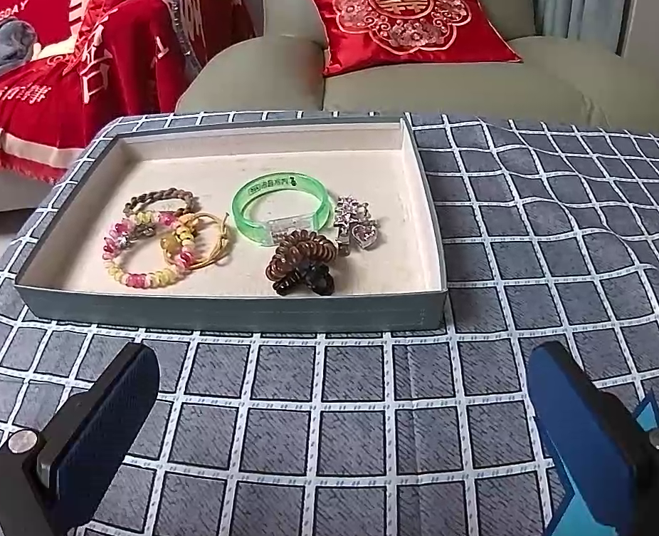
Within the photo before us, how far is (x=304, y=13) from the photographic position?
1.004m

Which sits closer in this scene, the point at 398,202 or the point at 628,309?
the point at 628,309

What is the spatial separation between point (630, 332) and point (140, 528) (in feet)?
1.041

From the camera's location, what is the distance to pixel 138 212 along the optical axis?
1.068 feet

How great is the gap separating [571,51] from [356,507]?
3.306 feet

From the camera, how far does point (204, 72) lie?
2.432ft

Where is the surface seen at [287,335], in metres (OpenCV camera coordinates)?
(-0.026, 0.041, 0.266)

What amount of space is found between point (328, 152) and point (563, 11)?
1.079 metres

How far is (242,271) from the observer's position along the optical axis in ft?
0.983

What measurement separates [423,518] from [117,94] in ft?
3.076

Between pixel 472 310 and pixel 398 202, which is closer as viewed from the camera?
pixel 472 310

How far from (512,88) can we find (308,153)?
50.1cm

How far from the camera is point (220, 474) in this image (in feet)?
0.671

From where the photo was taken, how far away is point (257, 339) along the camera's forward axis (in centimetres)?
26.5

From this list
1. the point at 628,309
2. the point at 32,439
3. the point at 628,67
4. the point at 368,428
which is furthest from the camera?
the point at 628,67

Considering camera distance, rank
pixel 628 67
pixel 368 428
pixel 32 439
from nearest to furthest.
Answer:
pixel 32 439
pixel 368 428
pixel 628 67

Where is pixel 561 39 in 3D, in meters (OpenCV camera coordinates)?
(0.593, -0.568, 0.891)

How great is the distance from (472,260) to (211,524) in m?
0.237

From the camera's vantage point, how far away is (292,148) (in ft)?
1.334

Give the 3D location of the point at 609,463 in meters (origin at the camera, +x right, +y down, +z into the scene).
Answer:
(0.052, 0.039, 0.064)

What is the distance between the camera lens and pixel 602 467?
6.7 cm

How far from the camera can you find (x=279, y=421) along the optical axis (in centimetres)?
22.6

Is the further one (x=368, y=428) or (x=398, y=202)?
(x=398, y=202)
